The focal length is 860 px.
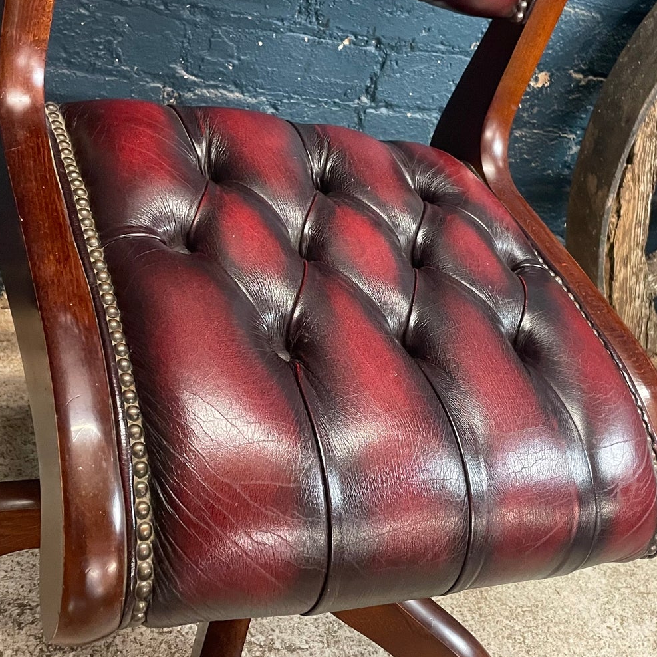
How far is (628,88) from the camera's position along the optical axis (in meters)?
1.23

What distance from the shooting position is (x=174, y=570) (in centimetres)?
52

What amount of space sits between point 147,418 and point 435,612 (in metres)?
0.44

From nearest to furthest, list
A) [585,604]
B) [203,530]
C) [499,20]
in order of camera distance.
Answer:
1. [203,530]
2. [499,20]
3. [585,604]

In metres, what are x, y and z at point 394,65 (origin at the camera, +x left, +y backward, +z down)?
(-0.10, -1.25, -0.39)

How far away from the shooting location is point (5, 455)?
44.3 inches

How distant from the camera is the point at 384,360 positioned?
0.63 m

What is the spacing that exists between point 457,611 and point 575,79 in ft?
2.66

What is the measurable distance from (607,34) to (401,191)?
680 mm

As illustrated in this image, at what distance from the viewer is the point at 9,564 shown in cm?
101

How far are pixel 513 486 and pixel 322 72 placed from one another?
0.80m

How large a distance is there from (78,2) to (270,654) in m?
0.83

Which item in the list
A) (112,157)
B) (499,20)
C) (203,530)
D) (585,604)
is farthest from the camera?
(585,604)

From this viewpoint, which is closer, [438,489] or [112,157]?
[438,489]

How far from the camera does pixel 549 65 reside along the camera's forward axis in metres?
1.31

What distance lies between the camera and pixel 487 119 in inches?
36.3

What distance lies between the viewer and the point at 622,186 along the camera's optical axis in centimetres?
125

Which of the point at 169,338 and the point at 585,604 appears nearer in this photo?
the point at 169,338

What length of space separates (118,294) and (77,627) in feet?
0.69

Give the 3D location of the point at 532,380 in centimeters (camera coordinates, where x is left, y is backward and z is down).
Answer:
(-16, -68, 4)

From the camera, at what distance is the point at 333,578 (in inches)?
21.9

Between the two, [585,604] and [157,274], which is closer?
[157,274]

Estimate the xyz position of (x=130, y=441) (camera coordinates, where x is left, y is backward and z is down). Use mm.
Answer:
(120, -534, 68)
